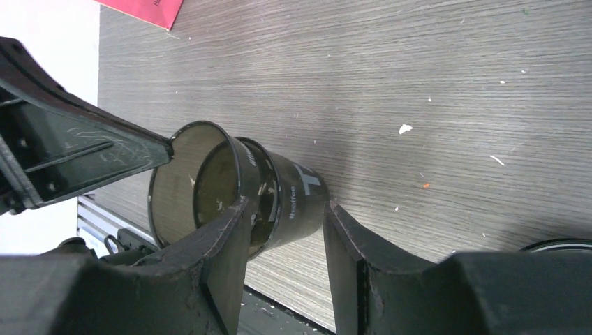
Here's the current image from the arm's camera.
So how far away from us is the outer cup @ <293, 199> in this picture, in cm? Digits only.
20.7

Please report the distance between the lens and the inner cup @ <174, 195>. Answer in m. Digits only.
0.213

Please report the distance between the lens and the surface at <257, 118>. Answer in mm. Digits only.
326

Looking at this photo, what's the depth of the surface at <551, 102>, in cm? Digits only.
18.1

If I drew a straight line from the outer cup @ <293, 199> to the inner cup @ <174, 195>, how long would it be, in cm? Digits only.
8.4

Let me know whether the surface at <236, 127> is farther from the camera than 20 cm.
Yes

